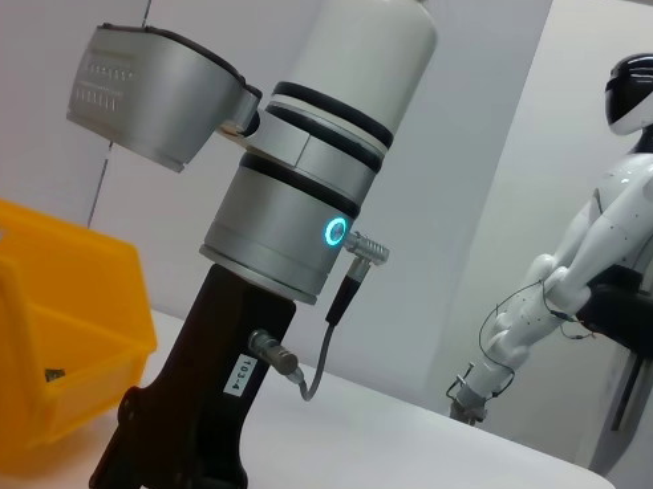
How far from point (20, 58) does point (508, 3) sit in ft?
1.565

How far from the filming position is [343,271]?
0.835 metres

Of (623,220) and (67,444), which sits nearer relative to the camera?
(67,444)

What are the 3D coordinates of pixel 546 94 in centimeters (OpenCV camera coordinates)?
(69.1, -47.3, 255.1)

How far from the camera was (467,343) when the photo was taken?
2.663 m

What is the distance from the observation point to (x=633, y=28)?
2.489m

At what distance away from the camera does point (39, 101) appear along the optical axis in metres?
0.796

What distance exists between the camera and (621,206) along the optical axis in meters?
1.955

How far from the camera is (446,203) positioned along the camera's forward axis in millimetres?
815

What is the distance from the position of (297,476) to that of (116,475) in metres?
0.222

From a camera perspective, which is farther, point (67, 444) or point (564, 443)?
point (564, 443)

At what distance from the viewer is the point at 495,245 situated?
8.615ft

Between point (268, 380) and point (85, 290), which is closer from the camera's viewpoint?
point (85, 290)

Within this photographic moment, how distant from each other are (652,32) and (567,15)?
0.845 feet

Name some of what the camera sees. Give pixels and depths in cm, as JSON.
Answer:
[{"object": "plain pale wall", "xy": [39, 1], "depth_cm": 77.9}]

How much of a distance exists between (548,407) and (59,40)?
2.167m

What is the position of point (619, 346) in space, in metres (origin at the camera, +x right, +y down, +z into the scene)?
(0.808, 0.283, 2.243)

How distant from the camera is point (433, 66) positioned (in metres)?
0.807
